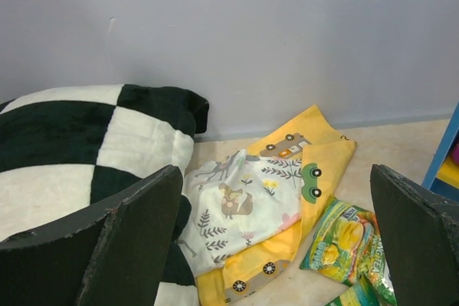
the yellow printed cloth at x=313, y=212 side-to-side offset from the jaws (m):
0.063 right
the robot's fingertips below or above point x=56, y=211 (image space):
above
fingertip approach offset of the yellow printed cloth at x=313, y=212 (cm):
16.7
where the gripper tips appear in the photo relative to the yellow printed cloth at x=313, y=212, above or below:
above
